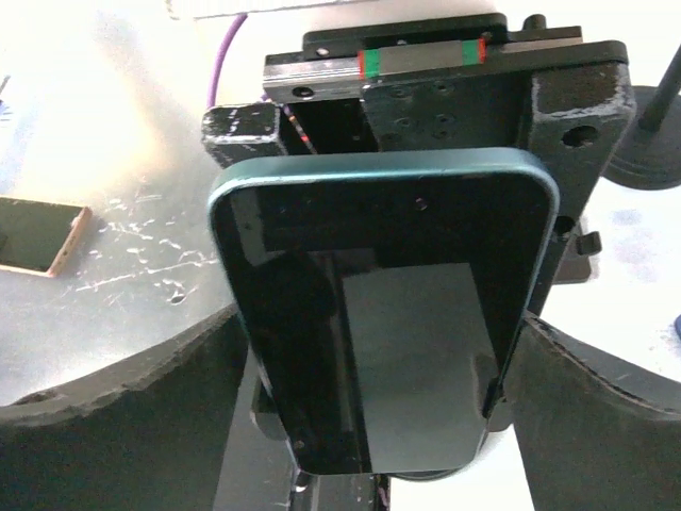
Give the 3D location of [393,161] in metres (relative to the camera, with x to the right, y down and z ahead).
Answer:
(0.010, -0.018, 0.089)

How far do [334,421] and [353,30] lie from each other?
0.389 ft

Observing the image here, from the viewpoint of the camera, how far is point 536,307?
0.146 m

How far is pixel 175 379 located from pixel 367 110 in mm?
78

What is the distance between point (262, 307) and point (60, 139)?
0.563 metres

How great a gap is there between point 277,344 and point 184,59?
0.562m

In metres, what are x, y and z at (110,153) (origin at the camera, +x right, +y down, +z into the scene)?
(-0.259, -0.115, 0.533)

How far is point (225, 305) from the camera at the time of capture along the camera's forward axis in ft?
1.361

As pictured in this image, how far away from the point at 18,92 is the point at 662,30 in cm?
77.7

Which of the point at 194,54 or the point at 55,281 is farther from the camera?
the point at 194,54

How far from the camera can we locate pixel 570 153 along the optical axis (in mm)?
104

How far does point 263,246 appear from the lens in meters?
0.102

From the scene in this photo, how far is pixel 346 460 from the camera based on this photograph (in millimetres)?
172

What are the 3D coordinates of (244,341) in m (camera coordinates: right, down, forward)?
(-0.030, 0.027, 0.147)

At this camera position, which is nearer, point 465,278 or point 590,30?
point 465,278

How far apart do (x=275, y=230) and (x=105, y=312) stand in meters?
0.398

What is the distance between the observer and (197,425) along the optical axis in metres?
0.111

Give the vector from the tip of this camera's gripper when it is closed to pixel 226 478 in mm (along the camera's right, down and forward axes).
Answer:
(-95, 150, 200)

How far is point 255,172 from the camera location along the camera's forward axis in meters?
0.093

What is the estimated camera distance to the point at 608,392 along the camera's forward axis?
0.075 metres

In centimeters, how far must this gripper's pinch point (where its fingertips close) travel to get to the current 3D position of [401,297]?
3.9

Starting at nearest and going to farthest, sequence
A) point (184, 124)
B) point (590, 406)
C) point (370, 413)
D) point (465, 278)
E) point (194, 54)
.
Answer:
point (590, 406) < point (465, 278) < point (370, 413) < point (184, 124) < point (194, 54)

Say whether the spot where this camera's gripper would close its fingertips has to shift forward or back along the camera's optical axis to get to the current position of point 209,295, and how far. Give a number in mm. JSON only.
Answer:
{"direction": "forward", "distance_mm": 274}

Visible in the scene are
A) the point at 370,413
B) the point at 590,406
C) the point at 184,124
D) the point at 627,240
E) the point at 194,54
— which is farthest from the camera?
the point at 194,54

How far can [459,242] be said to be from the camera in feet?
0.319

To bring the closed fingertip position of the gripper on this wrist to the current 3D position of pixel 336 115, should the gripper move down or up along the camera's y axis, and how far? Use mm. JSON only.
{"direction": "up", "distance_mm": 59}
